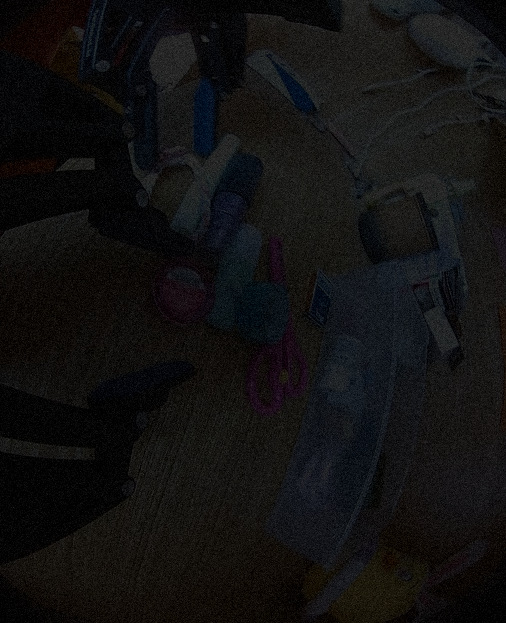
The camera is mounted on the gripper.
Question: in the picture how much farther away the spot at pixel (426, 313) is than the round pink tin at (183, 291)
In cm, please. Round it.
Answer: approx. 17 cm

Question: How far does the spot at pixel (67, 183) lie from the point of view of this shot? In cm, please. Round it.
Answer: approx. 4 cm

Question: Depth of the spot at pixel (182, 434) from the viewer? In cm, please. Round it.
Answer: approx. 12 cm

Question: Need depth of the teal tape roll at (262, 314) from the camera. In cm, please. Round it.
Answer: approx. 13 cm

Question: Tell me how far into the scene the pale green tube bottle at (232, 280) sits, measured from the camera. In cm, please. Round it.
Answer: approx. 14 cm

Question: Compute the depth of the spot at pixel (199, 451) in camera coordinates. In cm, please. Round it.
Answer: approx. 12 cm

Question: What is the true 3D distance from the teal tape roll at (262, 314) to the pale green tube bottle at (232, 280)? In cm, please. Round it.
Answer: approx. 3 cm

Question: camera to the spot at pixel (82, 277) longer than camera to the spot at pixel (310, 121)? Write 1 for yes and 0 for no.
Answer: 0

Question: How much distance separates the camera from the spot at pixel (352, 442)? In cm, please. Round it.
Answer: approx. 14 cm

